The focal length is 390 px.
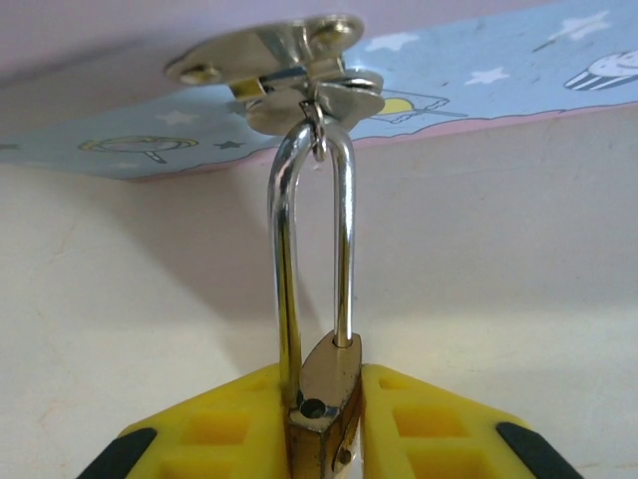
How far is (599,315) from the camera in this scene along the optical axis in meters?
0.090

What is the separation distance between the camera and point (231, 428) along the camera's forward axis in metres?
0.070

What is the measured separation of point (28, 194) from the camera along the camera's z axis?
142 millimetres

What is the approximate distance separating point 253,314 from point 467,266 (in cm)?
6.1

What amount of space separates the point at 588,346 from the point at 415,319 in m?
0.040

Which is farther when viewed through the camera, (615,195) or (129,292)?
(129,292)

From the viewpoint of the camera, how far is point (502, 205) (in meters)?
0.095

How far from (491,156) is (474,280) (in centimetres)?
3.1

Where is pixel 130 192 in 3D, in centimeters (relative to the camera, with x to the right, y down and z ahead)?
(-6.3, -1.5, 12.8)

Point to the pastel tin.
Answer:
[498,70]

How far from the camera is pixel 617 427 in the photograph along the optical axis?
9.0 centimetres

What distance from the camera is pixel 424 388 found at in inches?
3.03

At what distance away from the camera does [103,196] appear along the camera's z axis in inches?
5.19

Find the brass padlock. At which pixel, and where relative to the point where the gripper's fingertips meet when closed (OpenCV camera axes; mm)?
(327, 394), offset (0, -3, -15)

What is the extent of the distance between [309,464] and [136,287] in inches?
3.35

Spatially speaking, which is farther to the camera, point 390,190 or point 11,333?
point 11,333

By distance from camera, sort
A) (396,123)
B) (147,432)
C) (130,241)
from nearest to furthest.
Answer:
(147,432)
(396,123)
(130,241)

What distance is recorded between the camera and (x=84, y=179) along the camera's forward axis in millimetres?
134

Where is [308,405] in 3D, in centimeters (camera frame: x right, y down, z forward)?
(-0.2, 3.3, 7.6)
